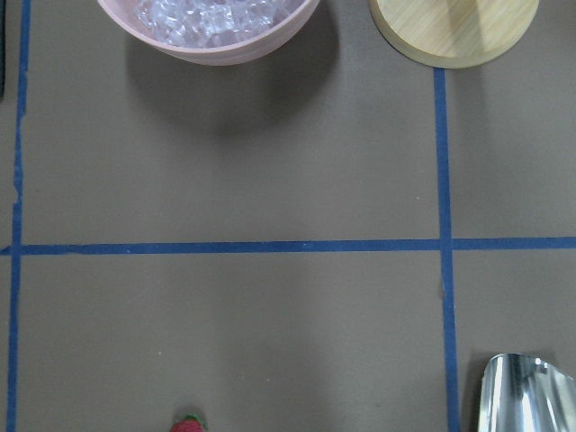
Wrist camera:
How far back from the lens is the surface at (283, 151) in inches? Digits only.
15.0
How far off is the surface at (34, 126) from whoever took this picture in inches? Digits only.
15.9
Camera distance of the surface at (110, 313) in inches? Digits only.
15.1
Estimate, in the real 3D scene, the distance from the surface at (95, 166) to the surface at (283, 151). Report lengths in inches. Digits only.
7.1
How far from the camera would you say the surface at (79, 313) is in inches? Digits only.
15.2
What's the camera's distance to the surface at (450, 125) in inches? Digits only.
14.5
